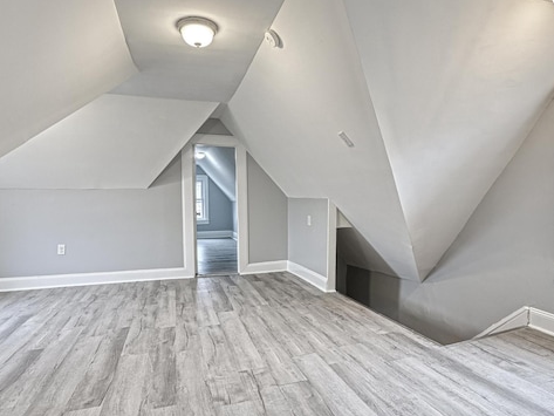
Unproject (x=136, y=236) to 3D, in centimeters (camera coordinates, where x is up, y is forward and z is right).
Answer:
(-38, 467, -185)

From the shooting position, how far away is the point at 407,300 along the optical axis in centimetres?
405

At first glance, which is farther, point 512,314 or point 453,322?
point 453,322

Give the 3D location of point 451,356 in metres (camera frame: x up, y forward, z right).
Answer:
(-1.01, 2.29, 1.18)

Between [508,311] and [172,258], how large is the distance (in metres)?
3.90

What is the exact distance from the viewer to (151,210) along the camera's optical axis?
4.74 m

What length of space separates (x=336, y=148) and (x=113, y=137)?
2603mm

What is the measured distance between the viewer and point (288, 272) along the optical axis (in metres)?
5.04

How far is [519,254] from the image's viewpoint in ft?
8.87

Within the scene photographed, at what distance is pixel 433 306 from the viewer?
3.64m

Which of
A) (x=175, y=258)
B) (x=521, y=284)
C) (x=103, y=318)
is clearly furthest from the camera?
(x=175, y=258)

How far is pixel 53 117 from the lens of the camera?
8.52 ft

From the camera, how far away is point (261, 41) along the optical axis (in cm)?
251

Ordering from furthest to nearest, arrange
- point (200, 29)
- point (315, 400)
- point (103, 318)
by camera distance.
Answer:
point (103, 318)
point (200, 29)
point (315, 400)

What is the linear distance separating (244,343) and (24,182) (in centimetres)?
344

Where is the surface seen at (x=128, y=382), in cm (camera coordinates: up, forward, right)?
(-106, 213, -90)

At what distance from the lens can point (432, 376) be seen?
6.74 ft

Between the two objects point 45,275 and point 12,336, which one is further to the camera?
point 45,275

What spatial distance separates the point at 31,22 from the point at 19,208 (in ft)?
11.5

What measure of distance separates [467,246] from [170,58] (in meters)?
3.06

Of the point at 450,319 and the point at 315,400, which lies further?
the point at 450,319

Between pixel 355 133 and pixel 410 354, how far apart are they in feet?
5.22

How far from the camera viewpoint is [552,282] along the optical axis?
2469 millimetres
